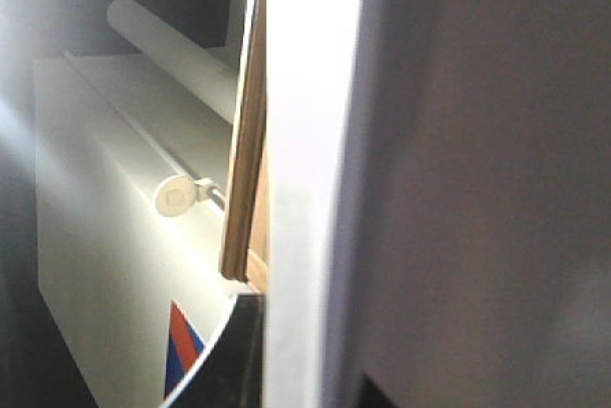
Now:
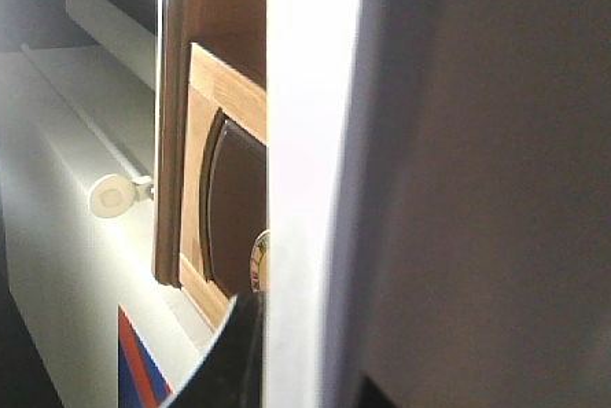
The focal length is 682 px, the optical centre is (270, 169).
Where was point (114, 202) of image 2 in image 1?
[177, 202]
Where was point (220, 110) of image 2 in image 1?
hidden
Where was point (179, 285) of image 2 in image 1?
[245, 279]
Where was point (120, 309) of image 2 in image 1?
[172, 302]
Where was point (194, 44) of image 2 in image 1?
hidden
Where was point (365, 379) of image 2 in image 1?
on the gripper
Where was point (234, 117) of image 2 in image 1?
hidden
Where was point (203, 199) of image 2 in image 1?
hidden
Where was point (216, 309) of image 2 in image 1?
hidden
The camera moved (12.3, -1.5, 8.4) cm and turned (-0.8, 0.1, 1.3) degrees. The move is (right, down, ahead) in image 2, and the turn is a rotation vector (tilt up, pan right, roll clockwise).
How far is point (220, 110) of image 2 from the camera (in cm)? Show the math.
Match in image 1: hidden, so can't triangulate
Depth ≈ 97.4 cm
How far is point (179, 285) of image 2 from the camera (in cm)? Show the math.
Match in image 1: (245, 279)
Lens distortion: small
Corrected for the turn = (245, 279) rotated by (0.8, -0.1, -1.3) degrees = (246, 270)
Disparity in x = 246 - 179 = 67 px
Pixels from centre = 246 - 270 = -24 px
Depth = (focal length × move right - pixels from centre × move ahead) / disparity = (682 × 12.3 - (-24) × 8.4) / 67 = (8388.6 - (-201.6)) / 67 = 8590.2 / 67 = 128.2 cm
